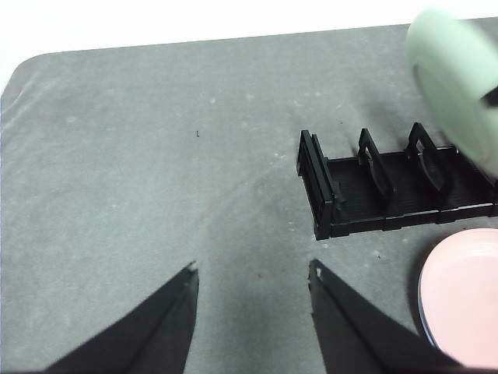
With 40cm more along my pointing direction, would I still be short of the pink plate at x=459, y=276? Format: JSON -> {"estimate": false}
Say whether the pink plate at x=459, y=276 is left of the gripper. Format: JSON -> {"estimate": false}
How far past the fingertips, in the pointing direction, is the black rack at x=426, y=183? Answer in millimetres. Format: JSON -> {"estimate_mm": 335}
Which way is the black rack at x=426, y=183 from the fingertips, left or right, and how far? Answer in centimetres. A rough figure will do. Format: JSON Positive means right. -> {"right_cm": 22}
